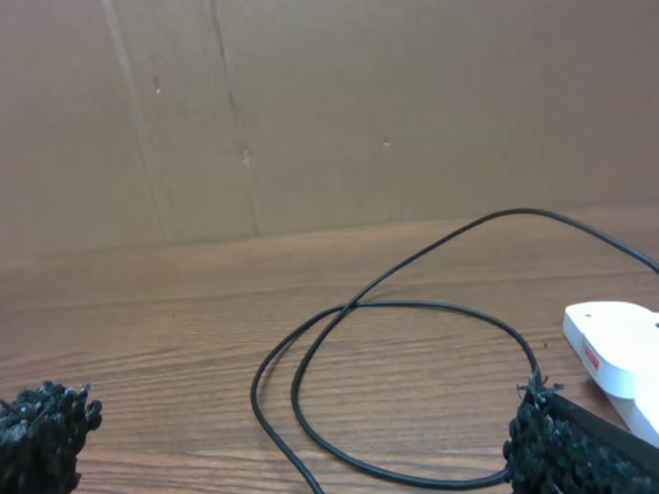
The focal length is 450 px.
| lateral gap to the strip near (637, 349) | Right 205 mm. |
| depth of the strip near (637, 349) | 273 mm. |
